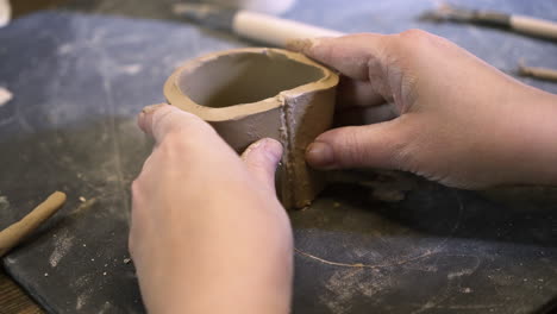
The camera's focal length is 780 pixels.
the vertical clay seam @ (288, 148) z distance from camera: 44 centimetres
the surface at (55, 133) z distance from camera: 54 centimetres
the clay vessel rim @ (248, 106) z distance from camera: 41 centimetres
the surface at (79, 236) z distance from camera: 44 centimetres
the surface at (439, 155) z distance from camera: 42 centimetres
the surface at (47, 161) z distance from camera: 51 centimetres
